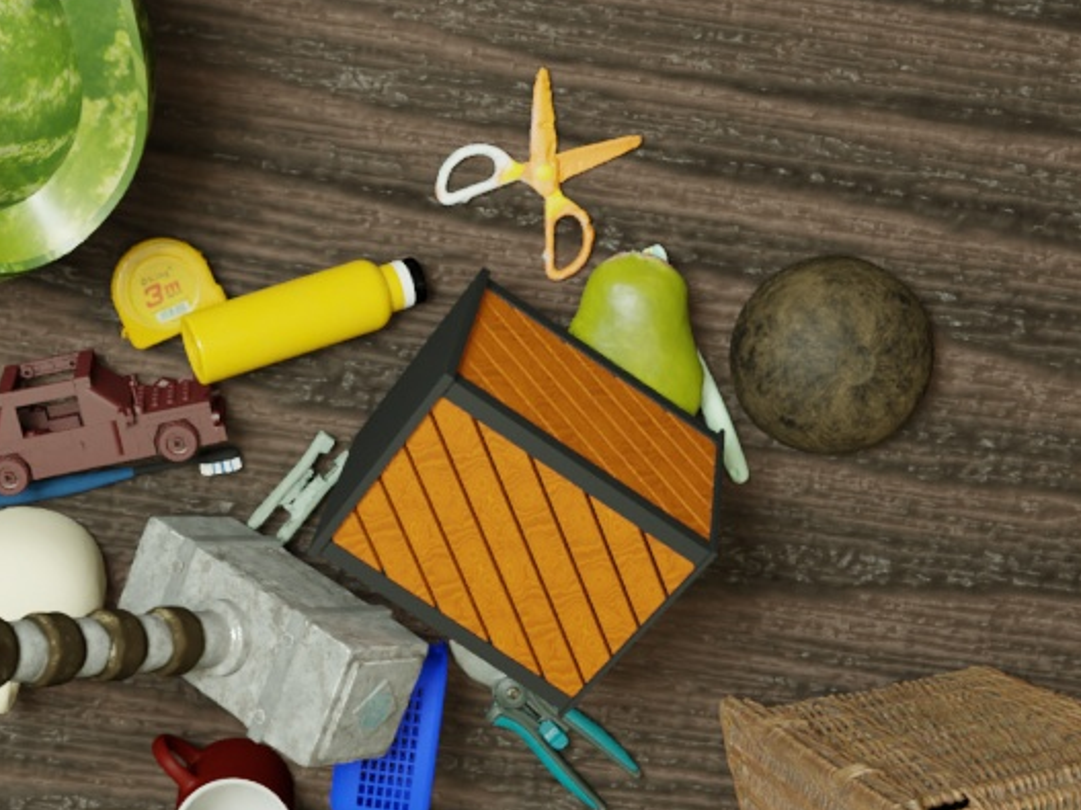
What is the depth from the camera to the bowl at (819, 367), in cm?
111.8
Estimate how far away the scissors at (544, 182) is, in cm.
112.1
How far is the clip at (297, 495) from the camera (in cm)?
114.7
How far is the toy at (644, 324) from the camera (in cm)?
111.4
